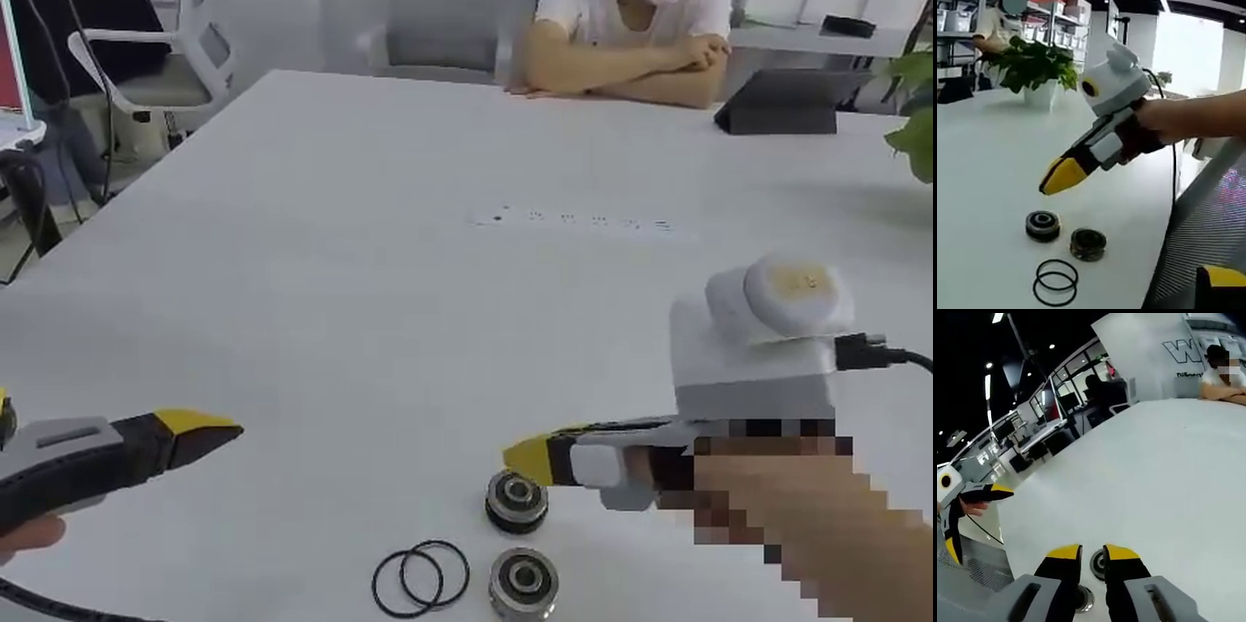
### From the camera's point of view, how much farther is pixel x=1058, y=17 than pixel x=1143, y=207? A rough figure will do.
~11ft

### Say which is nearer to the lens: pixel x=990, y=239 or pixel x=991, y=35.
pixel x=990, y=239

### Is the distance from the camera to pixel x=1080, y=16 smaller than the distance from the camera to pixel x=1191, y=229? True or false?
false

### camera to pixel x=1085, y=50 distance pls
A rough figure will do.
~16ft

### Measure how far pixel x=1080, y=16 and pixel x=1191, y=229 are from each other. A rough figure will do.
~16ft

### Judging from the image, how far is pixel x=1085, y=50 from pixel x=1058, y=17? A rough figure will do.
~4ft

